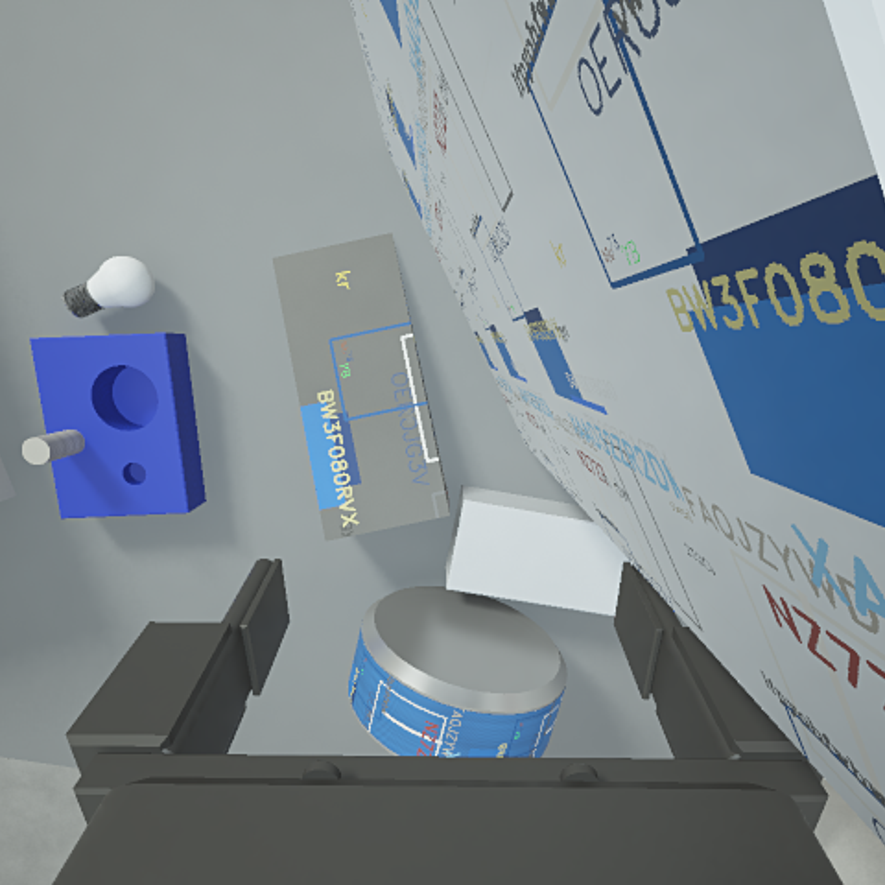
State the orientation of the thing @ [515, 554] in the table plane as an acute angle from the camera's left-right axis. approx. 10 degrees
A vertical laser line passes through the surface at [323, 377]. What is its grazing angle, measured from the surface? approx. 76 degrees
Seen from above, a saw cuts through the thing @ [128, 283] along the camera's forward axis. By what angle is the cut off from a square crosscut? approx. 22 degrees
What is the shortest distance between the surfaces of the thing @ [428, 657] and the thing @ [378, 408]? approx. 30 mm
